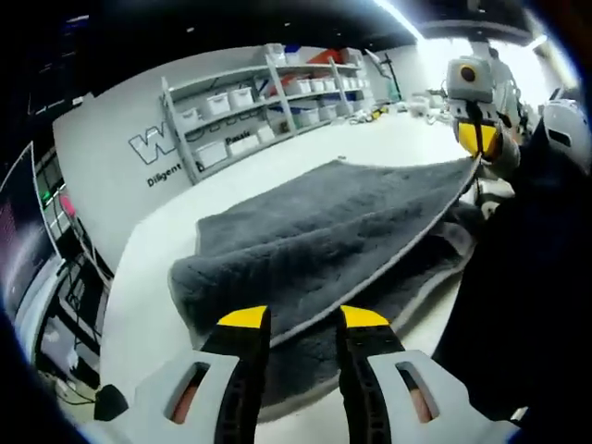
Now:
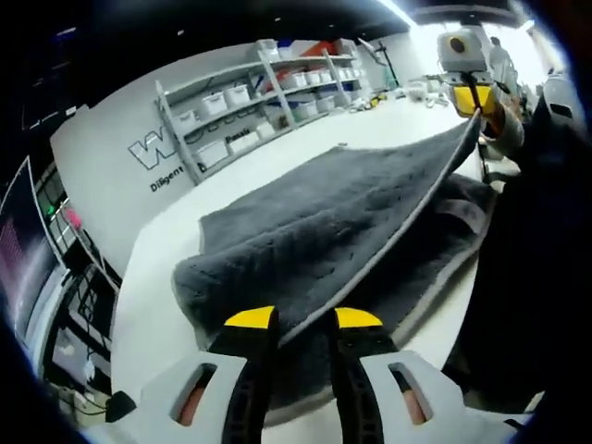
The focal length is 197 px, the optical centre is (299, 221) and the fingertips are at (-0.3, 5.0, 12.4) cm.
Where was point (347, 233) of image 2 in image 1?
[338, 255]
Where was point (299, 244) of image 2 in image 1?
[293, 258]
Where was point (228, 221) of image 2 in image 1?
[226, 225]
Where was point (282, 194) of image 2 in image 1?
[281, 204]
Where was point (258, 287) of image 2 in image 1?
[253, 293]
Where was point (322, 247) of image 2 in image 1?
[314, 264]
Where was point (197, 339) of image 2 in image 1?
[191, 337]
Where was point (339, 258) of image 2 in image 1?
[328, 276]
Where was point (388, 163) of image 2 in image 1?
[386, 181]
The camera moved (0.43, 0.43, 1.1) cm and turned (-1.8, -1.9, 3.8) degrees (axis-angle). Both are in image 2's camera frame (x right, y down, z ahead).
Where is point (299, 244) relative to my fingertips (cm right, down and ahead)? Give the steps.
Match in image 1: (293, 258)
Lens distortion: small
Corrected for the turn = (293, 258) rotated by (1.8, 1.9, -3.8) degrees = (302, 252)
Disparity in y = 252 - 244 = 8 px, too small to triangulate
Depth by eye ≈ 15.0 cm
Right of the camera = (x - centre x) * depth / focal length = (299 - 299) * 15.0 / 197 = 0.0 cm
Down from the camera = (y - centre y) * depth / focal length = (244 - 221) * 15.0 / 197 = 1.8 cm
From the fingertips = (right, down, depth) - fingertips = (0.0, 1.8, 15.0) - (-0.3, 5.0, 12.4) = (0.3, -3.2, 2.6) cm
Would closing now pinch that exact spot? no
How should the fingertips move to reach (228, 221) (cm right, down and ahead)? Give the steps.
Match in image 1: (226, 225)
Lens distortion: small
Corrected for the turn = (226, 225) rotated by (1.8, 1.9, -3.8) degrees = (234, 223)
Disparity in x = 234 - 228 = 6 px, too small to triangulate
Depth by eye ≈ 30.3 cm
Right of the camera ≈ -11.5 cm
Down from the camera ≈ 0.0 cm
From the fingertips = (right, down, depth) - fingertips = (-11.5, 0.0, 30.3) - (-0.3, 5.0, 12.4) = (-11.2, -5.0, 17.9) cm
Would closing now pinch that exact spot? no
